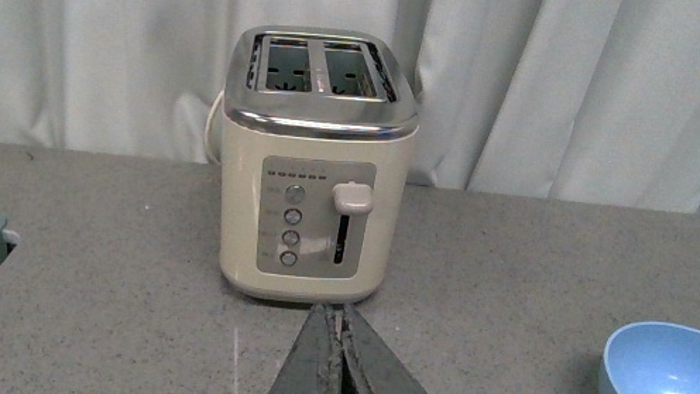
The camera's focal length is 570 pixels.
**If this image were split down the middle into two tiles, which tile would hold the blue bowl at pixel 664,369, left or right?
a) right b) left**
a) right

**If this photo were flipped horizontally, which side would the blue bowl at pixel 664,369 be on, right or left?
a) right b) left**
b) left

